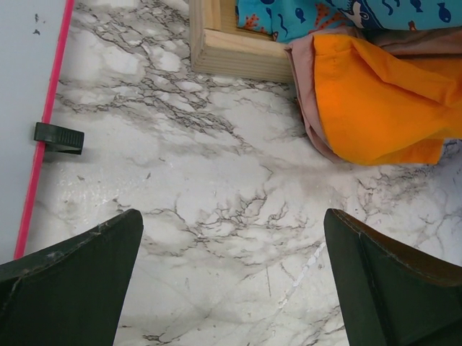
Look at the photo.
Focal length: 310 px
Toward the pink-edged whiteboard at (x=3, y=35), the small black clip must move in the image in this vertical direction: up.
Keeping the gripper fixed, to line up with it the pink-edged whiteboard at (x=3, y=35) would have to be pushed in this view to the right.
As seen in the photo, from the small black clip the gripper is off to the right.
